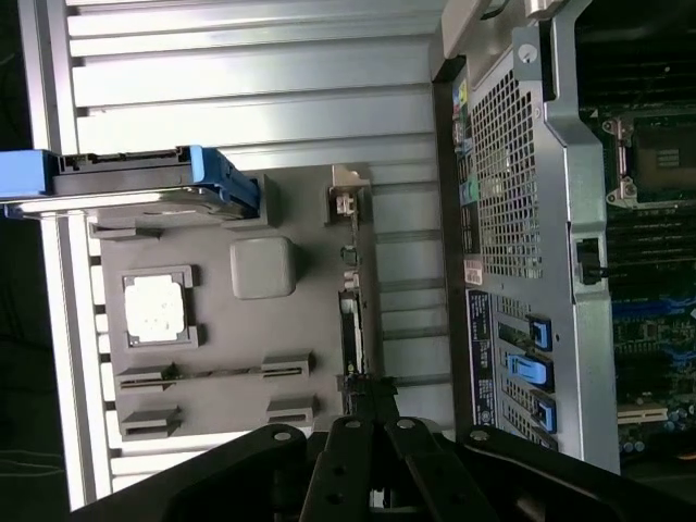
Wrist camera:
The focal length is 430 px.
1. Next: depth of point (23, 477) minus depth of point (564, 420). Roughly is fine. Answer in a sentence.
Relative to point (564, 420), point (23, 477) is further back by 84 centimeters.
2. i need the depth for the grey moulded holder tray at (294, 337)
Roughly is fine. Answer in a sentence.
The distance between the lens and the grey moulded holder tray at (294, 337) is 34 centimeters.
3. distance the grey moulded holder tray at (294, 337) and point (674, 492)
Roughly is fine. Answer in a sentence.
The Euclidean distance from the grey moulded holder tray at (294, 337) to point (674, 492) measures 30 centimeters.
